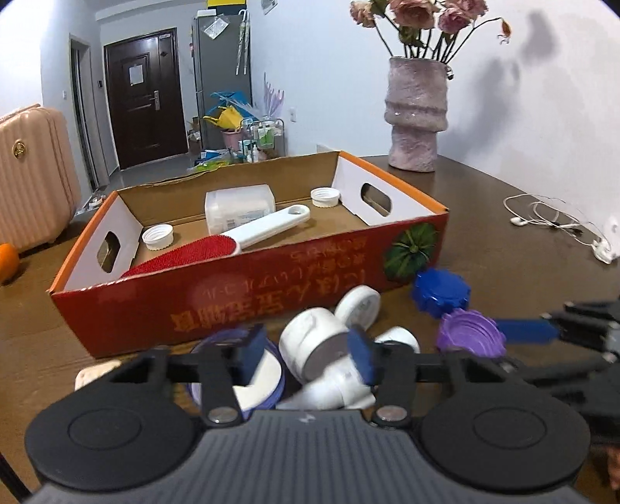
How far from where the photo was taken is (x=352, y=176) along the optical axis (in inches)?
14.52

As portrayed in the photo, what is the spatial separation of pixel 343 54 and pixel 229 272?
123.9cm

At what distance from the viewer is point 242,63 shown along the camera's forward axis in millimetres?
2320

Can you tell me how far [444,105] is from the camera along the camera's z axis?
0.465 meters

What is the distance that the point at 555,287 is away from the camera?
9.40 inches

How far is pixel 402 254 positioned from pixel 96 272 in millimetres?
269

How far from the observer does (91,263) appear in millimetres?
205

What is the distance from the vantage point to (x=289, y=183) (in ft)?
1.299

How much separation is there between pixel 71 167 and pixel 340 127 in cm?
111.9

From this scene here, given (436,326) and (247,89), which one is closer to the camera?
(436,326)

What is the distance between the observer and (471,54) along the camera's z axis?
1.601 feet

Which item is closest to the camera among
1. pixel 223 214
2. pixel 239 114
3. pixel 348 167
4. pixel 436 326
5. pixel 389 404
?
pixel 389 404

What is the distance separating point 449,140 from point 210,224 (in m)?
0.670

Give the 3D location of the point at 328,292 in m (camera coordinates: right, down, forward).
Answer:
(0.016, 0.026, 0.225)

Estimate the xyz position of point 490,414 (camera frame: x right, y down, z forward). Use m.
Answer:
(0.043, 0.037, 0.051)

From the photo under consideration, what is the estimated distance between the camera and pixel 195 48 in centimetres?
205.9

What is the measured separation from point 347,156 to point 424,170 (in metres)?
0.250

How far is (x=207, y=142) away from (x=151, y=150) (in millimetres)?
1860

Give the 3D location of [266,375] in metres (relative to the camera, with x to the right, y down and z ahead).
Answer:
(-0.027, 0.073, 0.172)

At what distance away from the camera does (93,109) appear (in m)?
2.613

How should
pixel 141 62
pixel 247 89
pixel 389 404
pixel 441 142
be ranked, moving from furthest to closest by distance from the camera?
pixel 141 62 → pixel 247 89 → pixel 441 142 → pixel 389 404

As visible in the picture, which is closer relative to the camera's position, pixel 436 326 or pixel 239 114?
pixel 436 326

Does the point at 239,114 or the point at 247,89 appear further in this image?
the point at 247,89
